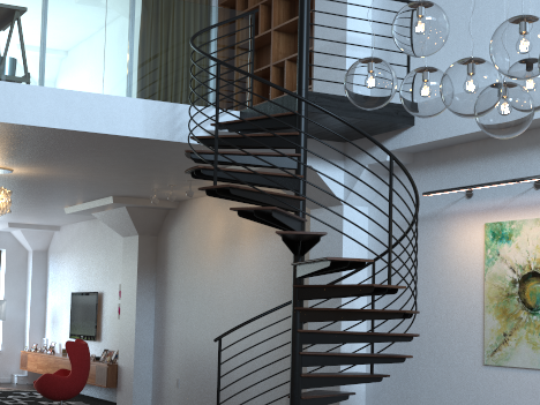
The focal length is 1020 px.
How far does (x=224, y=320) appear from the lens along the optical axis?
12972mm

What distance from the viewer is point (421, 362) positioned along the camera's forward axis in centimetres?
961

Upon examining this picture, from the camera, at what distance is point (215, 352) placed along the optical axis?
1312cm

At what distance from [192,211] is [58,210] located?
3039 mm

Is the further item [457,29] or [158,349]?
[158,349]

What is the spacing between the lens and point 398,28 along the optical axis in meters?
4.41

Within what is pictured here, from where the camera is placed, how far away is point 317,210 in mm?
10762

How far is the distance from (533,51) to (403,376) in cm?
639

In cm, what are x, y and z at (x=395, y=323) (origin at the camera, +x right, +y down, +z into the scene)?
(118, 116, 1000)

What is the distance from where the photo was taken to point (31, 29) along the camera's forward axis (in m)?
8.92

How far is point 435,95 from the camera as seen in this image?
4778 mm

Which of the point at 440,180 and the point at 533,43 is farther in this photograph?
the point at 440,180

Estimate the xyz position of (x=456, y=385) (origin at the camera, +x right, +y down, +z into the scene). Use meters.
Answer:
(1.61, 1.61, 9.18)

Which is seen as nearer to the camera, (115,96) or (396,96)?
(115,96)

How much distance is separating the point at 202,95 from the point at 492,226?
2.89 metres

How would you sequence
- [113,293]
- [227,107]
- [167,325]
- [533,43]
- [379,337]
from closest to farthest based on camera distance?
1. [533,43]
2. [379,337]
3. [227,107]
4. [167,325]
5. [113,293]

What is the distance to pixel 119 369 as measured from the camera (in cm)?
1507

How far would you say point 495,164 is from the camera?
9000mm

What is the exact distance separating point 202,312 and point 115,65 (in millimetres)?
5038

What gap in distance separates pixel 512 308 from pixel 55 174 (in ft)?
18.5

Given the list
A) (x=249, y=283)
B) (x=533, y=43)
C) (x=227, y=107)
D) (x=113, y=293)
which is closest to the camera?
(x=533, y=43)

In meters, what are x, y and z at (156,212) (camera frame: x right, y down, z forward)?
(-1.63, 0.15, 14.64)

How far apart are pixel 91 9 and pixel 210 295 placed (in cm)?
516
